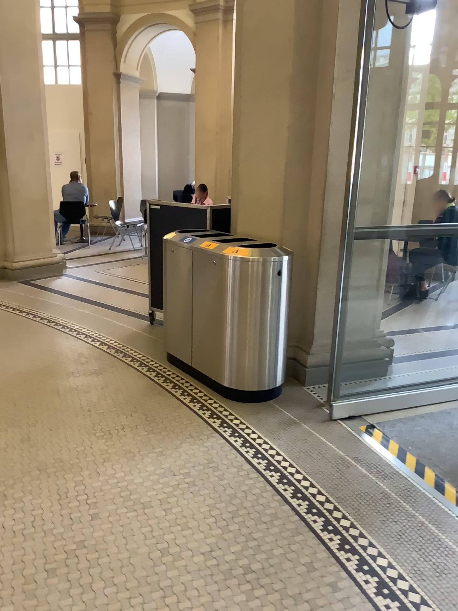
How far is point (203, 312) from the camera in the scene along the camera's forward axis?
344cm

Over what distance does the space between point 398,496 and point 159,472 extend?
46.2 inches

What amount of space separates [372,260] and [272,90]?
140cm

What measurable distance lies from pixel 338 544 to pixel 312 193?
2251 mm

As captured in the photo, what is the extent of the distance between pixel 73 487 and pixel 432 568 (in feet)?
5.31

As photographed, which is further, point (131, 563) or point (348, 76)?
point (348, 76)

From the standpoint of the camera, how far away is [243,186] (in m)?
3.95

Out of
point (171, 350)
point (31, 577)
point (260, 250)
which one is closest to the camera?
point (31, 577)

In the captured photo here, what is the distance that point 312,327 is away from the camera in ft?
11.9

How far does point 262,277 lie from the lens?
312 cm

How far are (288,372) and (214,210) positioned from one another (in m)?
1.45

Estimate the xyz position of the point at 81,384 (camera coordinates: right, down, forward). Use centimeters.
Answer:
(-105, 57, 358)

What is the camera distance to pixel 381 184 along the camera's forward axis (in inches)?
140

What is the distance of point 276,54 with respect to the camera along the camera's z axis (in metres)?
3.38

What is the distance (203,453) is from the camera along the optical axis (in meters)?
2.76

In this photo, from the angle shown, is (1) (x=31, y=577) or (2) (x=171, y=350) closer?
(1) (x=31, y=577)

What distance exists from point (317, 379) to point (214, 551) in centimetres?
174

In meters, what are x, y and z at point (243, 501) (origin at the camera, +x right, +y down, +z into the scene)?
(0.06, 0.92, 2.37)

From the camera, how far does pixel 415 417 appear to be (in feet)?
10.5

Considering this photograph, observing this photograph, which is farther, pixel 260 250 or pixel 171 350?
pixel 171 350

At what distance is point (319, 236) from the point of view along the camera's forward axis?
3518mm

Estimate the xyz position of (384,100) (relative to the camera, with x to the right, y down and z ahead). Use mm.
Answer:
(1029, -1358, 3395)

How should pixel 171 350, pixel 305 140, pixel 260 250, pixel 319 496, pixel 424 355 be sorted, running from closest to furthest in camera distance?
pixel 319 496 < pixel 260 250 < pixel 305 140 < pixel 171 350 < pixel 424 355
